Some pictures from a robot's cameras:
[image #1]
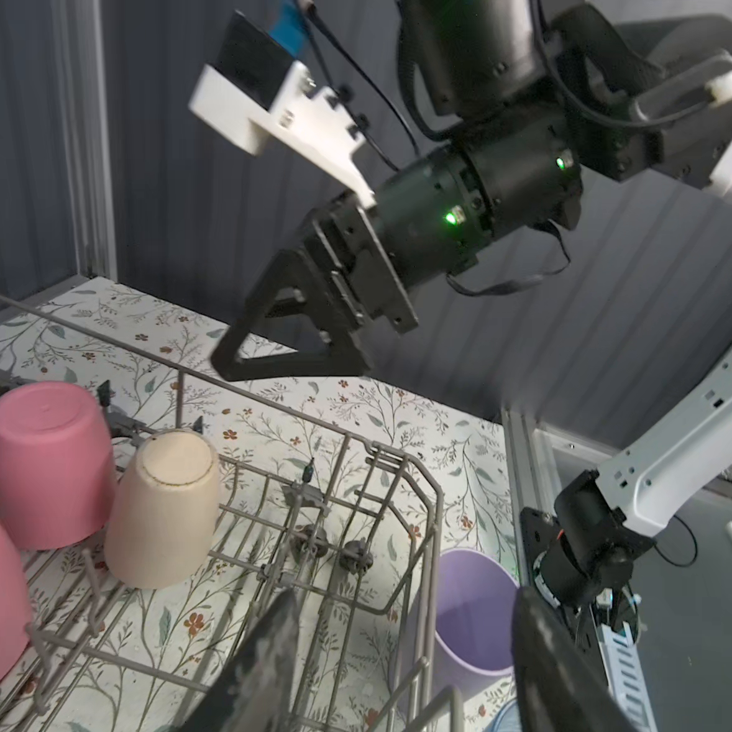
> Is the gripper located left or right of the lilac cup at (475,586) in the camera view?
left
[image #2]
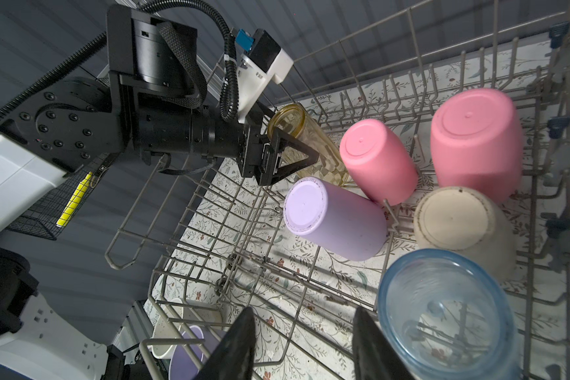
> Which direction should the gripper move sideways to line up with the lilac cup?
right
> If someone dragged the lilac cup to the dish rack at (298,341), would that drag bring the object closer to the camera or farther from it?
farther
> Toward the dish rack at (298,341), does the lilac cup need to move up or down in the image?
down
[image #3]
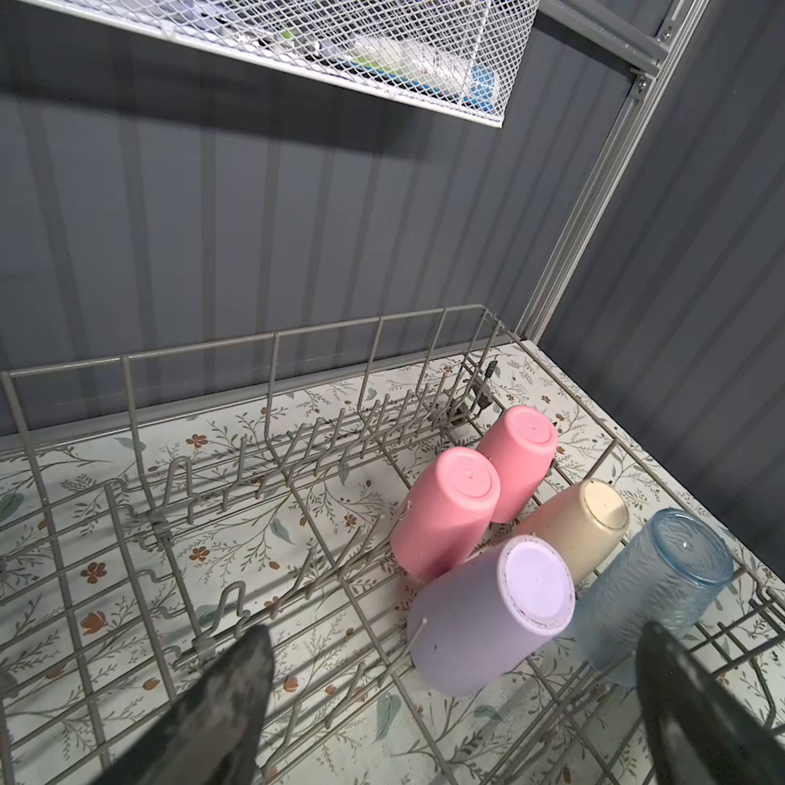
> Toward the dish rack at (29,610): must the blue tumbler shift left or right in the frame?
left
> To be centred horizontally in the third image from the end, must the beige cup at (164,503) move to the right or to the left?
right
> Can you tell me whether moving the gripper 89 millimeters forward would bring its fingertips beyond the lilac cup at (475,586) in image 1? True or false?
false
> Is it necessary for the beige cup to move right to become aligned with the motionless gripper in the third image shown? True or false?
false
